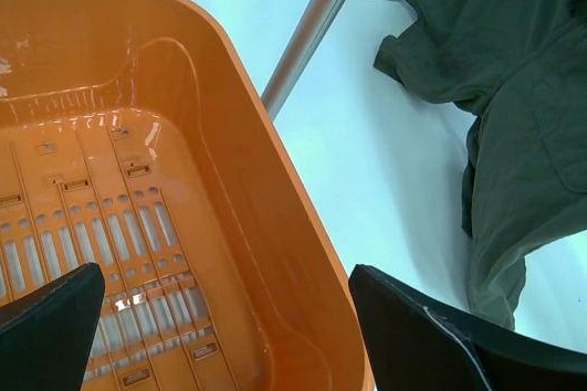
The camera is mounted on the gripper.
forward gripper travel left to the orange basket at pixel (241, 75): 0.23 metres
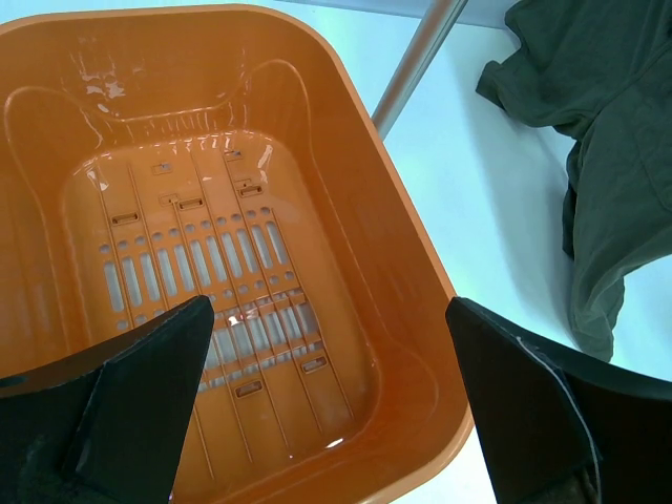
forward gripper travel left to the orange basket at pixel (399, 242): 0.13 metres
